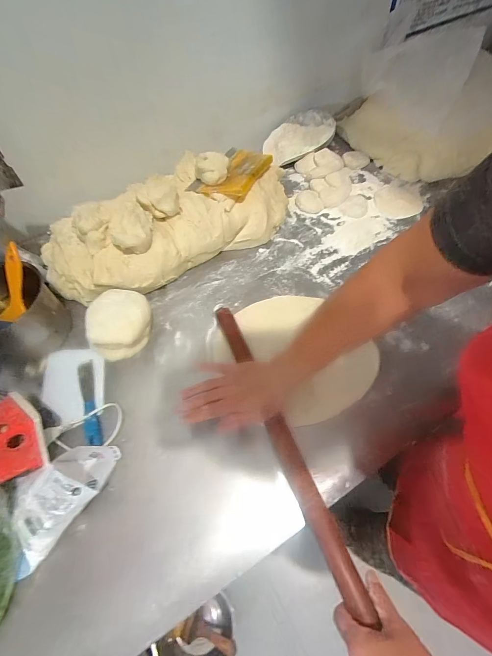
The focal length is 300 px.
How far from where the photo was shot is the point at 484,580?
0.34m

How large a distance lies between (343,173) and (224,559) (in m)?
0.82

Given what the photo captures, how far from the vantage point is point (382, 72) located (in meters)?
0.76

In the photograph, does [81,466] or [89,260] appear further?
[89,260]

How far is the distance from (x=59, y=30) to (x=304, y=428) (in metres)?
0.69

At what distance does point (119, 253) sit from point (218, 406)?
1.077ft

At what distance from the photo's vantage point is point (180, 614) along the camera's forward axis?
344 millimetres

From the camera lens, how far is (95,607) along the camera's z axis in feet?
1.15

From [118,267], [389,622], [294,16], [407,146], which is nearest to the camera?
[389,622]

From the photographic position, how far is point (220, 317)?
0.53m

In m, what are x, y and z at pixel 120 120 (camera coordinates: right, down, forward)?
(-0.274, -0.451, 0.647)

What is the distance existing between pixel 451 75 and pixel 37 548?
48.77 inches

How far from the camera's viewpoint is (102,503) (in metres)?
0.41

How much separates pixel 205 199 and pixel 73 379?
41.3 centimetres

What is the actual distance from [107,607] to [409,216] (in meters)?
0.84

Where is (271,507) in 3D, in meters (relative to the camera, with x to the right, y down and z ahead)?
(0.035, 0.247, 0.409)

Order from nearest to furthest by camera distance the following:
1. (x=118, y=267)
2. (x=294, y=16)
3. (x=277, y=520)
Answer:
(x=277, y=520) → (x=118, y=267) → (x=294, y=16)

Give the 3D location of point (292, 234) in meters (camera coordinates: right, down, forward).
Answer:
(0.105, -0.212, 0.670)

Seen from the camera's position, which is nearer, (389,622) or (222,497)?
(389,622)

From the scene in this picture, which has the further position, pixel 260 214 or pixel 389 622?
pixel 260 214

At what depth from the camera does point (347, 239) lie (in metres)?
0.64

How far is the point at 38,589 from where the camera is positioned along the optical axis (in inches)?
14.28

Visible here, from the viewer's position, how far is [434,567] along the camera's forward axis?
0.42m
